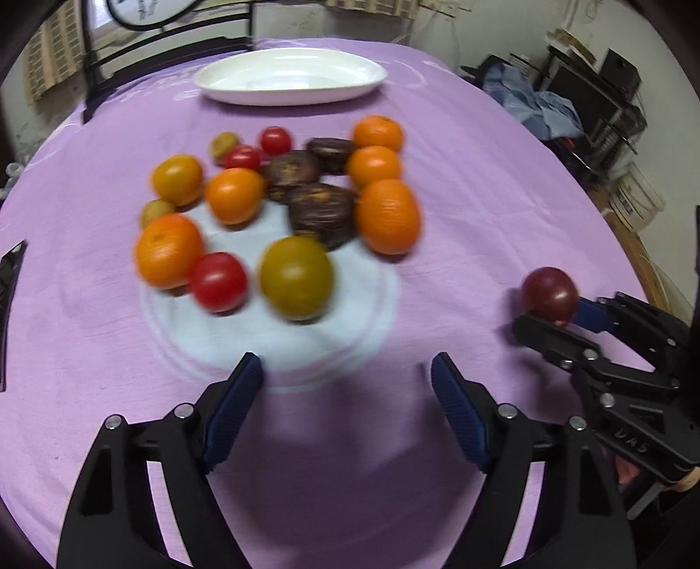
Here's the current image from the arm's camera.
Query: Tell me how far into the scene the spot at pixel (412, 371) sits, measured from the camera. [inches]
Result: roughly 5.1 in
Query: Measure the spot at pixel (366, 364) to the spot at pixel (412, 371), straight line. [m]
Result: roughly 0.024 m
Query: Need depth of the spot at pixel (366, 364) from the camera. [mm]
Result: roughly 127 mm
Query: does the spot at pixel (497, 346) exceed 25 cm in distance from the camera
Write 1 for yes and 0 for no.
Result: 0
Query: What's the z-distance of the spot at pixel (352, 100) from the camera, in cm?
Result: roughly 27.0 cm
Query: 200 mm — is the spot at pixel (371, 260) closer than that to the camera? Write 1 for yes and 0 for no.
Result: 1
